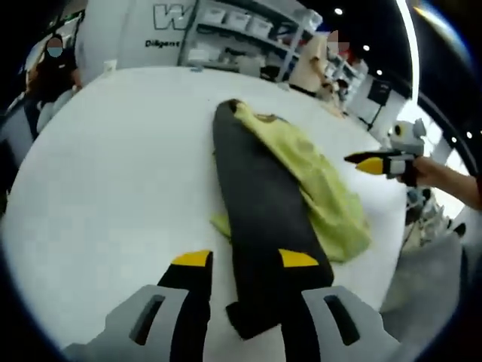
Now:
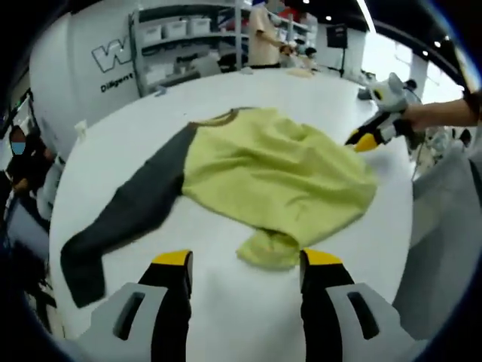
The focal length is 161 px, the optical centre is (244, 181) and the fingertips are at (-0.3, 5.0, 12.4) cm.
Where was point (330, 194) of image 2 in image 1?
[324, 225]
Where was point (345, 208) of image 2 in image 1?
[333, 245]
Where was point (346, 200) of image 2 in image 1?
[336, 239]
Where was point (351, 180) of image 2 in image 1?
[348, 221]
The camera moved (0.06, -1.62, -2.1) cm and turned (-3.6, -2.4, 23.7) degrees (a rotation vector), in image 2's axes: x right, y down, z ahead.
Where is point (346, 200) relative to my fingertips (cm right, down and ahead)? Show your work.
Match in image 1: (336, 239)
Lens distortion: too large to triangulate
Depth by eye ≈ 18.5 cm
Right of the camera ≈ 13.9 cm
Down from the camera ≈ 2.7 cm
Offset = (right, down, depth) − fingertips = (13.9, 2.7, 18.5) − (-0.3, 5.0, 12.4) = (14.2, -2.3, 6.1) cm
Is that point where the fingertips would close? no
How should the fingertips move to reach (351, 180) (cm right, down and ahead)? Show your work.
Match in image 1: (348, 221)
Lens distortion: too large to triangulate
Depth by eye ≈ 19.3 cm
Right of the camera ≈ 15.3 cm
Down from the camera ≈ -0.1 cm
Offset = (right, down, depth) − fingertips = (15.3, -0.1, 19.3) − (-0.3, 5.0, 12.4) = (15.6, -5.1, 6.9) cm
Is that point where the fingertips would close? no
